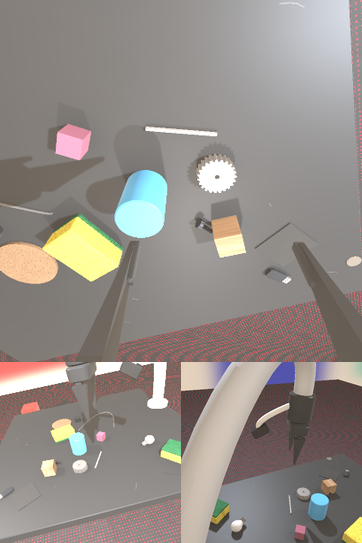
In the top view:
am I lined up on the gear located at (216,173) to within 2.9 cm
No
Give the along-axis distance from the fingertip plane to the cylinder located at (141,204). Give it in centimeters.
Approx. 10.2 cm
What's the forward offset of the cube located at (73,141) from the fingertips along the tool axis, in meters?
Approx. 0.142 m
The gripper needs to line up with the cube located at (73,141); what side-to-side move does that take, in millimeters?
Left 130 mm
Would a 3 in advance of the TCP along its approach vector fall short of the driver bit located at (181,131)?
Yes
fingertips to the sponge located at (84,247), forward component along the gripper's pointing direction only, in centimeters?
Approx. 12.4 cm
